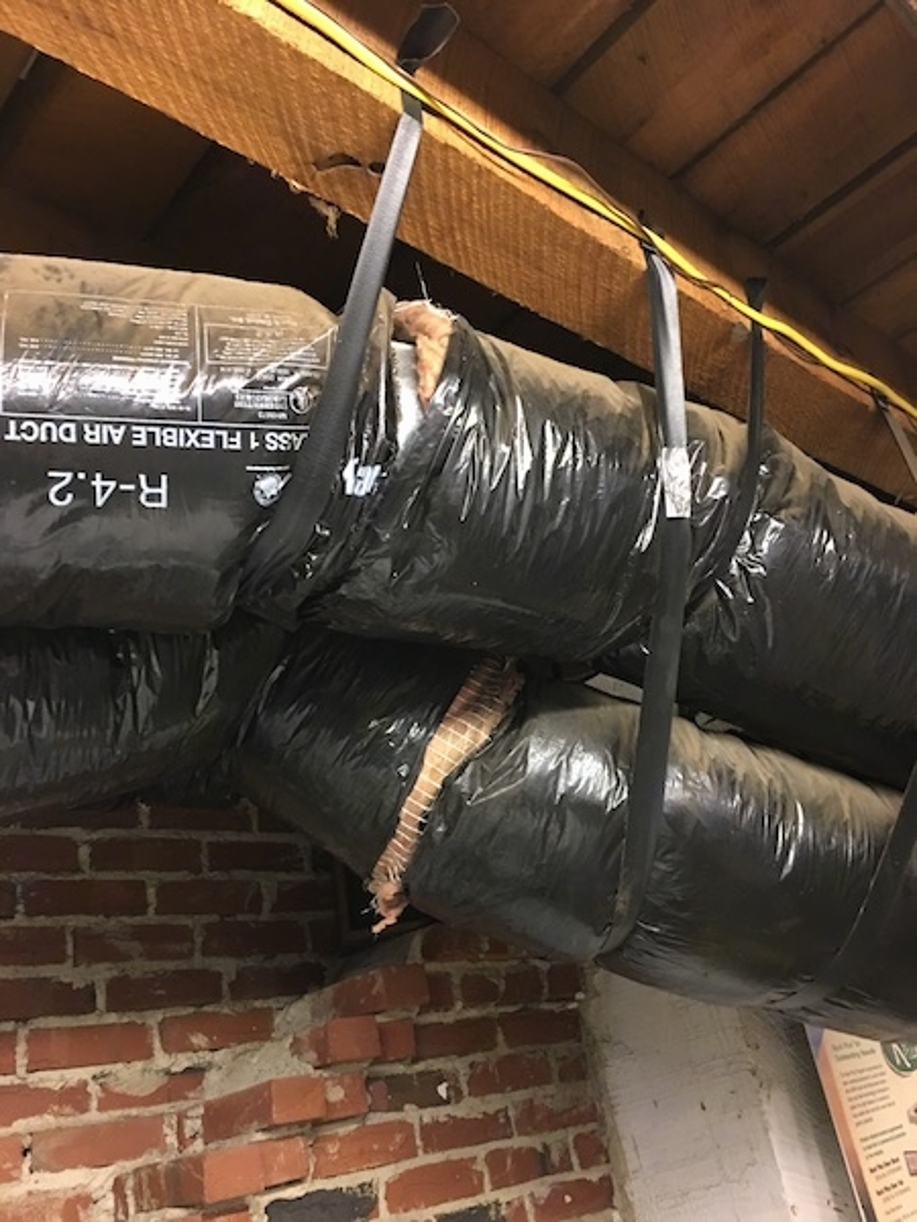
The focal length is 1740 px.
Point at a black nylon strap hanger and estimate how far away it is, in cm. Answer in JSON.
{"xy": [665, 607], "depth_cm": 158.4}
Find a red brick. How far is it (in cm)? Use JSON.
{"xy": [221, 1174], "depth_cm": 202.8}
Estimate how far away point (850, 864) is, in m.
1.738
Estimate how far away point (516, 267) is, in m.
1.777
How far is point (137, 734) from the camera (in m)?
1.512
